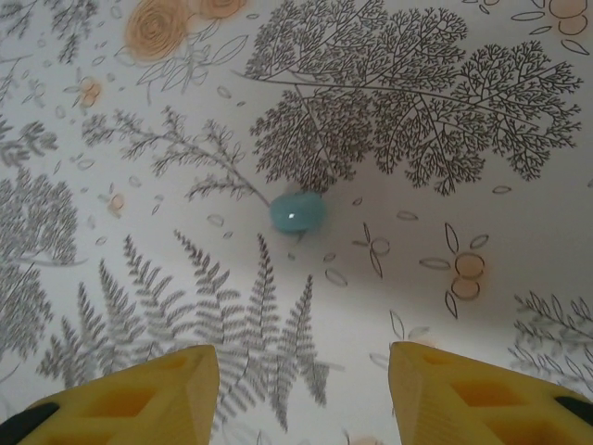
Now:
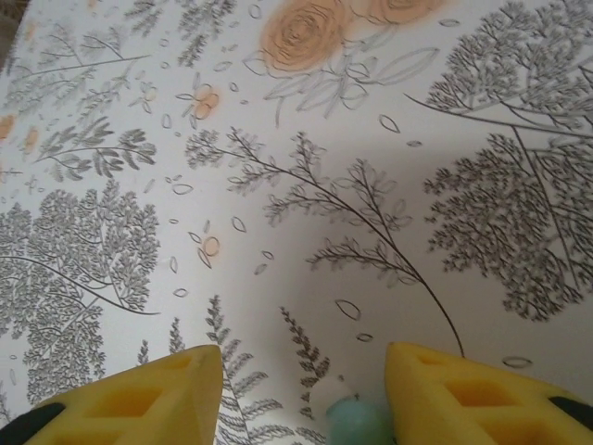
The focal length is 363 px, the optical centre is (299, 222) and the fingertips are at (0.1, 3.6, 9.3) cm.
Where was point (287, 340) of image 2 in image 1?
[181, 251]
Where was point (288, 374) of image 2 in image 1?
[186, 271]
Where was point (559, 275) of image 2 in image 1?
[324, 170]
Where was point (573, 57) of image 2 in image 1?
[321, 36]
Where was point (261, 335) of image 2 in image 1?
[164, 252]
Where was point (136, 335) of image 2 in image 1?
[72, 281]
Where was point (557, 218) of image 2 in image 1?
[321, 137]
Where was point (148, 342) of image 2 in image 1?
[84, 283]
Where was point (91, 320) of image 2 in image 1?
[31, 281]
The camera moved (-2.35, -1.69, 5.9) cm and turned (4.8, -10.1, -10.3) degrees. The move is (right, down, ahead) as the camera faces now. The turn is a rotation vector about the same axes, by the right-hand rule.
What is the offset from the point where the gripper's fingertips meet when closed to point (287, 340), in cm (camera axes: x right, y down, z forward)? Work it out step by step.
In image 1: (181, 251)
Lens distortion: small
Corrected for the turn = (181, 251) rotated by (-4.8, 10.1, 10.3) degrees = (242, 265)
Disparity in y = 265 - 340 = -75 px
Pixels from centre = 265 - 222 = 43 px
Depth = (focal length * move down - pixels from centre * move ahead) / disparity = (363 * (-1.69) - 43 * 5.9) / (-75) = (-613.47 - 253.7) / (-75) = -867.17 / (-75) = 11.6 cm
Right of the camera = (x - centre x) * depth / focal length = (287 - 299) * 11.6 / 363 = -0.4 cm
Down from the camera = (y - centre y) * depth / focal length = (340 - 222) * 11.6 / 363 = 3.8 cm
From the fingertips = (right, down, depth) - fingertips = (-0.4, 3.8, 11.6) - (0.1, 3.6, 9.3) = (-0.5, 0.2, 2.3) cm
If I closed now, would that point be between the fingertips? no
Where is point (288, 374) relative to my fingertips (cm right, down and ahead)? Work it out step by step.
In image 1: (186, 271)
Lens distortion: small
Corrected for the turn = (186, 271) rotated by (-4.8, 10.1, 10.3) degrees = (243, 285)
Disparity in y = 285 - 374 = -89 px
Pixels from centre = 285 - 222 = 63 px
Depth = (focal length * move down - pixels from centre * move ahead) / disparity = (363 * (-1.69) - 63 * 5.9) / (-89) = (-613.47 - 371.7) / (-89) = -985.17 / (-89) = 11.1 cm
Right of the camera = (x - centre x) * depth / focal length = (288 - 299) * 11.1 / 363 = -0.3 cm
Down from the camera = (y - centre y) * depth / focal length = (374 - 222) * 11.1 / 363 = 4.6 cm
From the fingertips = (right, down, depth) - fingertips = (-0.3, 4.6, 11.1) - (0.1, 3.6, 9.3) = (-0.4, 1.0, 1.8) cm
If I closed now, would that point be between the fingertips? maybe
